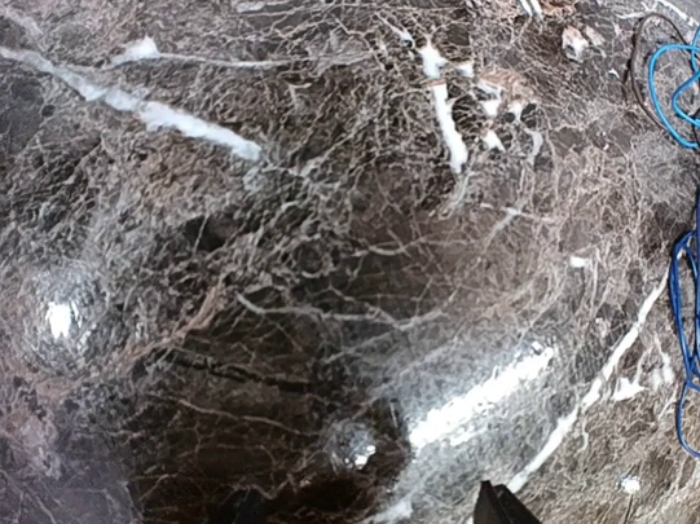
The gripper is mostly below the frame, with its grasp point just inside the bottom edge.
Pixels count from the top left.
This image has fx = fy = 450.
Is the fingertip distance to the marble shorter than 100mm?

yes

